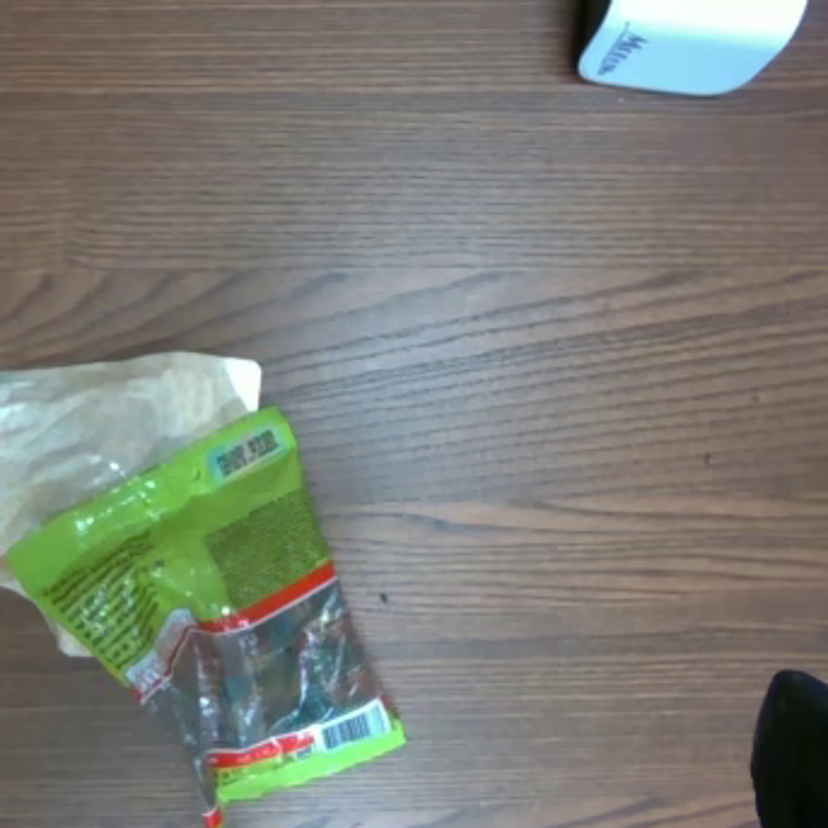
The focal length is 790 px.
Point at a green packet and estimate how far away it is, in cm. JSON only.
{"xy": [177, 570], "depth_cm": 36.3}
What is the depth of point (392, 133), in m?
0.40
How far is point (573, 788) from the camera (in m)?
0.42
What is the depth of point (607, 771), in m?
0.42
